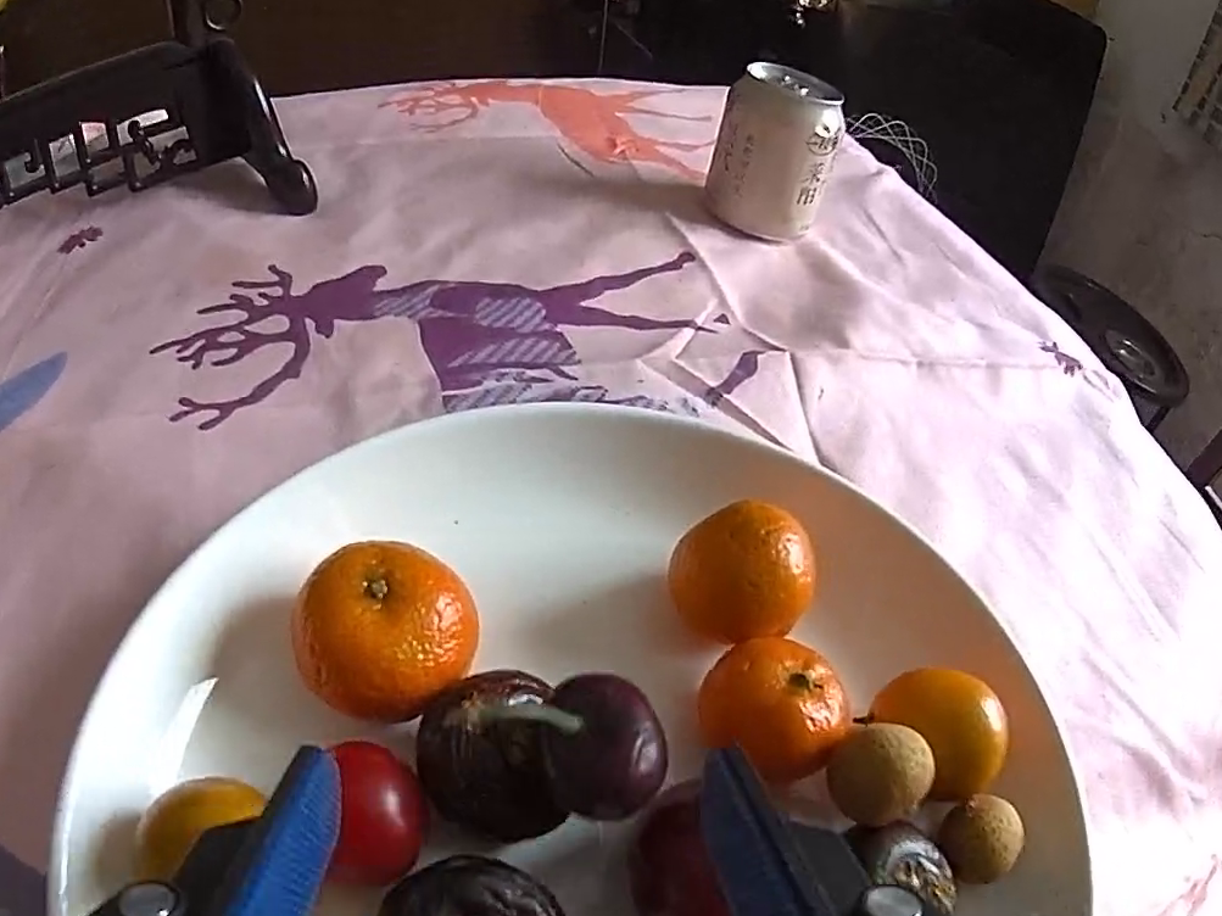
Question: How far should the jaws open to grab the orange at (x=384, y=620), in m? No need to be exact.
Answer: Somewhere near 0.04 metres.

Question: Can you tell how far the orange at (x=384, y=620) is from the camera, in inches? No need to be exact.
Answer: The camera is 6 inches from the orange at (x=384, y=620).

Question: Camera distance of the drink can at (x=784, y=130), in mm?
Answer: About 311 millimetres from the camera.

